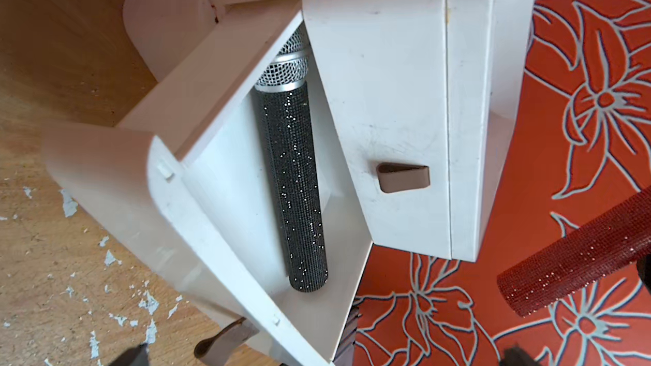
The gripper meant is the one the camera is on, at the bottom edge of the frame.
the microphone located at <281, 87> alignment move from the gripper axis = Left by 3 cm / up by 3 cm.
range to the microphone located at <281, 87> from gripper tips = 17 cm.
